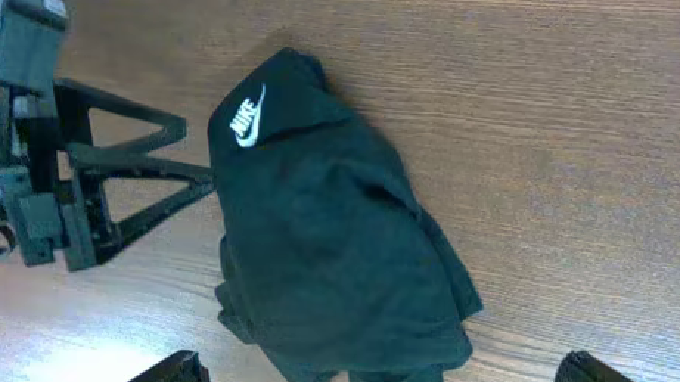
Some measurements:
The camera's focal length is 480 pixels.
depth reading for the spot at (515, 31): 14 inches
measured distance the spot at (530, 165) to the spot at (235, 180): 9 inches
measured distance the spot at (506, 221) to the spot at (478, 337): 4 inches
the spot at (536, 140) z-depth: 14 inches
